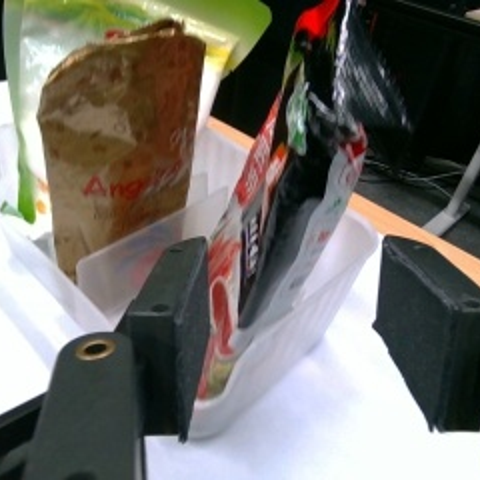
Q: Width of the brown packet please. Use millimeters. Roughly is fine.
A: roughly 80 mm
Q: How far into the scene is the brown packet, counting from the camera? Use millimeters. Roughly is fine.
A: Around 198 mm.
